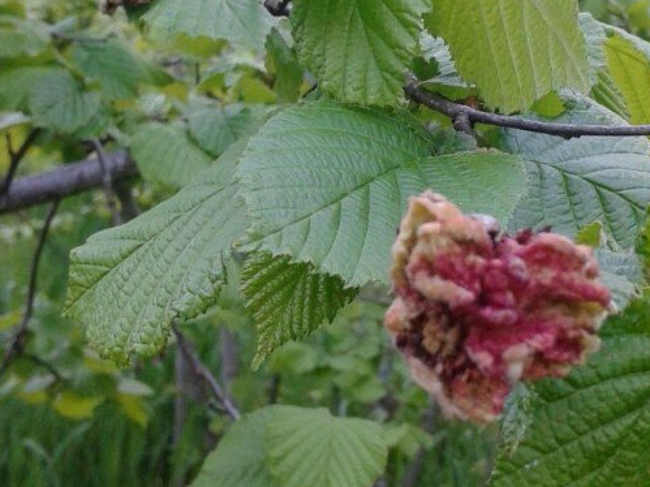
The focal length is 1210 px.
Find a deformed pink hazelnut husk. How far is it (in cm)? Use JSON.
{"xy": [489, 305], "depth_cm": 26.1}
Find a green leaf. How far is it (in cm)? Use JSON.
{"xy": [607, 438], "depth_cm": 30.9}
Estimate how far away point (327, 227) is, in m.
0.301
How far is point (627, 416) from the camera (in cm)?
31.0
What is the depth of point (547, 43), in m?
0.345
